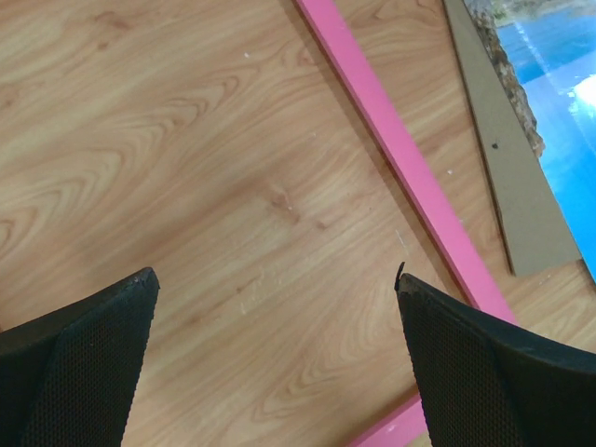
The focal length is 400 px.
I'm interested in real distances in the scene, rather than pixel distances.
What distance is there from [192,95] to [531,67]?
0.928 ft

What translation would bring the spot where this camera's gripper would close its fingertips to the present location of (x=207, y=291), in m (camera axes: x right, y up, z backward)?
(-0.056, -0.028, -0.133)

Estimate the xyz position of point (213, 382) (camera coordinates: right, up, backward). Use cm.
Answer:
(-6.0, -11.2, -27.8)

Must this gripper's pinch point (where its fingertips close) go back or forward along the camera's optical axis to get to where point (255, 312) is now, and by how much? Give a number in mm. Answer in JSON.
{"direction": "forward", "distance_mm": 139}

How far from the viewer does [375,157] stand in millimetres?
317

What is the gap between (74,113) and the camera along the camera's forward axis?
0.888 ft

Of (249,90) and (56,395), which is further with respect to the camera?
(249,90)

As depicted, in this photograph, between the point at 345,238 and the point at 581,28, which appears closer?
the point at 345,238

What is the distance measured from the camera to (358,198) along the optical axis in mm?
311

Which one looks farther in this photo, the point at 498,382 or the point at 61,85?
the point at 61,85

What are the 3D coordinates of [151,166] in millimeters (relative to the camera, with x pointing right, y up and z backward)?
(-104, 41, -279)

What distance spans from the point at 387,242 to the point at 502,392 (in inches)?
9.31

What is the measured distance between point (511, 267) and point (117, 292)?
0.313 m

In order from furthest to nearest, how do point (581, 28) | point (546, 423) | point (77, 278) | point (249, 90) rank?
1. point (581, 28)
2. point (249, 90)
3. point (77, 278)
4. point (546, 423)

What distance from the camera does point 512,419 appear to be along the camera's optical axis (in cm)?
7.6

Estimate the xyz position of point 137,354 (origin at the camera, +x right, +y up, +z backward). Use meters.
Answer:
(-0.052, -0.042, -0.125)

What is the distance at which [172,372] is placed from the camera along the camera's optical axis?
272mm

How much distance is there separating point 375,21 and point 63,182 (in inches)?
10.48

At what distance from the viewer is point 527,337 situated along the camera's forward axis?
0.287ft

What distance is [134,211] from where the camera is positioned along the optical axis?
27.5 centimetres

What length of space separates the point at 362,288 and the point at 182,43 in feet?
0.740

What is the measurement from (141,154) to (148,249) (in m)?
0.067

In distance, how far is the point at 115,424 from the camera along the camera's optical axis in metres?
0.109

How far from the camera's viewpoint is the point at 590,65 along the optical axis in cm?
36.3

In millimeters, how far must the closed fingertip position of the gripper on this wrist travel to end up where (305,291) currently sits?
152

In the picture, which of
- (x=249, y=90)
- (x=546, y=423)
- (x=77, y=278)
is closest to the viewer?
(x=546, y=423)

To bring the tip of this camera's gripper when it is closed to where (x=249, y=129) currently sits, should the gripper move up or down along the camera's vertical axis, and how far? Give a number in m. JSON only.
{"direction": "up", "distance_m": 0.089}
